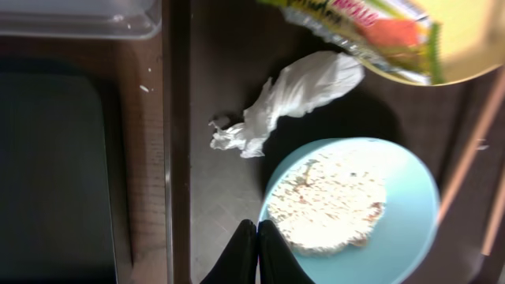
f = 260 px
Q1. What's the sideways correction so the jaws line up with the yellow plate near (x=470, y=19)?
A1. 154 mm right to line up with the yellow plate near (x=470, y=19).

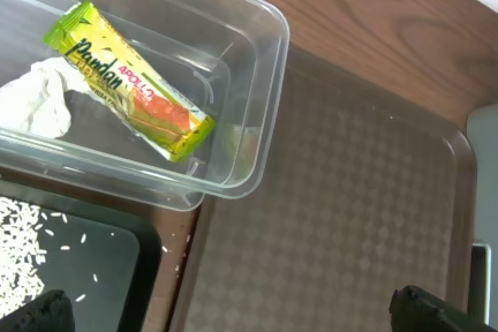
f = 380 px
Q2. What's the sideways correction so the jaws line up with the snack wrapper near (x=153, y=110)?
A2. 60 mm left to line up with the snack wrapper near (x=153, y=110).

